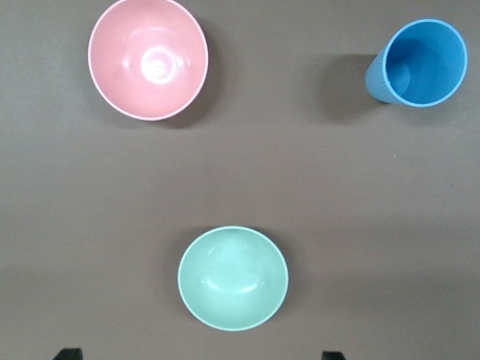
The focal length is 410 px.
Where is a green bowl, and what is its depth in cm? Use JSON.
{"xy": [233, 273], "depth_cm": 54.8}
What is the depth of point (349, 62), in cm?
49.9
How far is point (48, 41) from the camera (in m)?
0.504
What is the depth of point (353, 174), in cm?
52.3
